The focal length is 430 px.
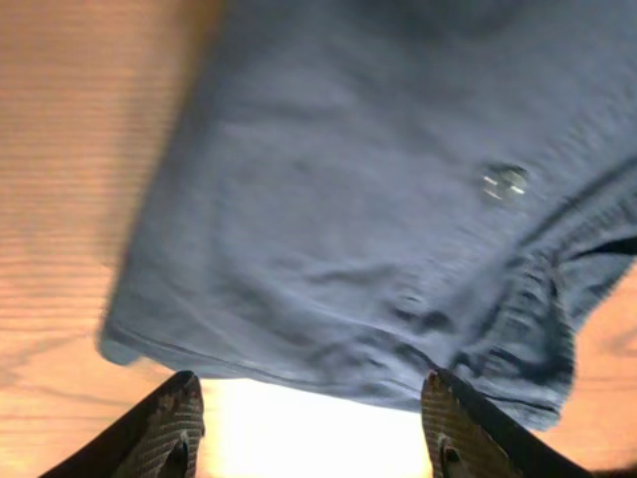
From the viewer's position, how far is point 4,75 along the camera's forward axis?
17.2cm

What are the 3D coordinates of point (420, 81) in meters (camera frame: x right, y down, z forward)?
(0.044, -0.068, 0.185)

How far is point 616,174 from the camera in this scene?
8.44 inches

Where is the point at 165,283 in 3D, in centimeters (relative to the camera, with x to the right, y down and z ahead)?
(-8.3, 2.4, 23.2)

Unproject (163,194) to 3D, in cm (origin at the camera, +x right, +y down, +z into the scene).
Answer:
(-7.4, -2.1, 20.5)

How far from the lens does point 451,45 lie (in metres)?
0.178

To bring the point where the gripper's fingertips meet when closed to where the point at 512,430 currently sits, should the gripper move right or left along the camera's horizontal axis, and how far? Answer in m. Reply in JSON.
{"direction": "right", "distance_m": 0.032}

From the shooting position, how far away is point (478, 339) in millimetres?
262

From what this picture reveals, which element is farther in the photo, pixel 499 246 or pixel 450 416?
pixel 499 246

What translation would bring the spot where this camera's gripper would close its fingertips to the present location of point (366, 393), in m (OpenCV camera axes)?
(0.034, 0.069, 0.191)

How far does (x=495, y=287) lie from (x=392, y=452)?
6.72 inches

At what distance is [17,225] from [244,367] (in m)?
0.146

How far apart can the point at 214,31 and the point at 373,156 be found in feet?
0.283

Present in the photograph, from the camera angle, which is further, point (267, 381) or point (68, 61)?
point (267, 381)

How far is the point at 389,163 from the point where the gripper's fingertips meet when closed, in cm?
13.4

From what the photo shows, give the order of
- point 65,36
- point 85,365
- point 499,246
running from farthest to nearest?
point 85,365 > point 499,246 > point 65,36

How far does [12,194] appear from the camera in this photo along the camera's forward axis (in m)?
0.200

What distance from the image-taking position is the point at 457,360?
0.268 metres

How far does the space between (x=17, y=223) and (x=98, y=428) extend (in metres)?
0.166

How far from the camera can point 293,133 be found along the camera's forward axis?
0.636 feet

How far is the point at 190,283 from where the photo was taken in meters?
0.233

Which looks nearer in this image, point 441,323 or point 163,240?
point 163,240

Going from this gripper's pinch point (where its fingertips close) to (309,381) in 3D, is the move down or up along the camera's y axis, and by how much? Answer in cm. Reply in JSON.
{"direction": "down", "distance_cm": 5.8}

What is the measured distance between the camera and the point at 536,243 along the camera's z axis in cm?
23.2

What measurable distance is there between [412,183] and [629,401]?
0.851 ft

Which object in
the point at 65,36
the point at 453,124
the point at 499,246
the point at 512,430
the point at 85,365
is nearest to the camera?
the point at 512,430

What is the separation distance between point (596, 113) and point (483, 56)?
0.206 feet
